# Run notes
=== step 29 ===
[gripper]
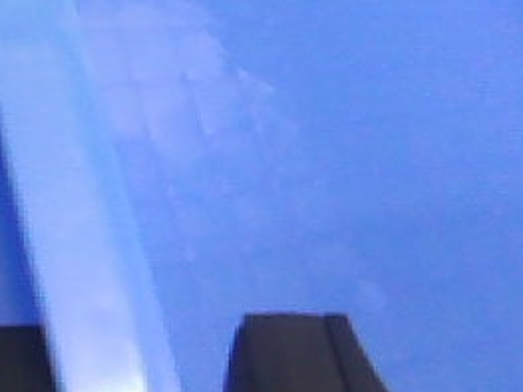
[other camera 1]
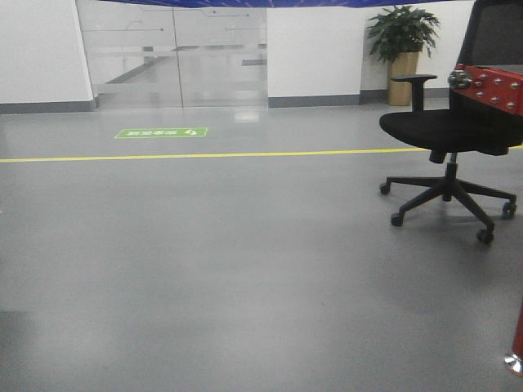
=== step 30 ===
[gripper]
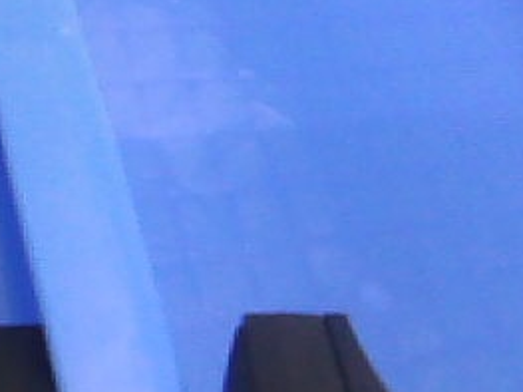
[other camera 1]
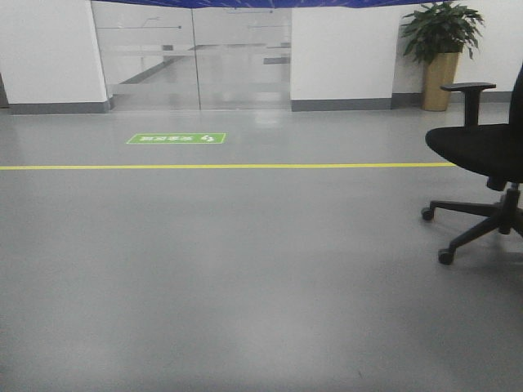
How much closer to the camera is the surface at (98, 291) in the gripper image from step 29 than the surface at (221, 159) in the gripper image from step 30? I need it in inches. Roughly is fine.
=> 9 inches
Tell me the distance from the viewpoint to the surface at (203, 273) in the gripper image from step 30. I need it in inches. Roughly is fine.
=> 12 inches
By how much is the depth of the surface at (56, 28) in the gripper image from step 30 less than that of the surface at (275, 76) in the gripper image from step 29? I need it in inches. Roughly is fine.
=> 10 inches
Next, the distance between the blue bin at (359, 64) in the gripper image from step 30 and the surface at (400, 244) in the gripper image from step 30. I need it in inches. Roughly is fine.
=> 3 inches
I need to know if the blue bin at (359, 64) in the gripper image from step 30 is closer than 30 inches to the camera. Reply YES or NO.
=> YES
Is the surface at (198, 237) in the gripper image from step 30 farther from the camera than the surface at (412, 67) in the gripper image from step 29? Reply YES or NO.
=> NO
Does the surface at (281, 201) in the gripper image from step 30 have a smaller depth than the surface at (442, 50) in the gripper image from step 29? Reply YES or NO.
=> YES
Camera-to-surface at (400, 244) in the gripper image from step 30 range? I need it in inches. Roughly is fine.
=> 14 inches
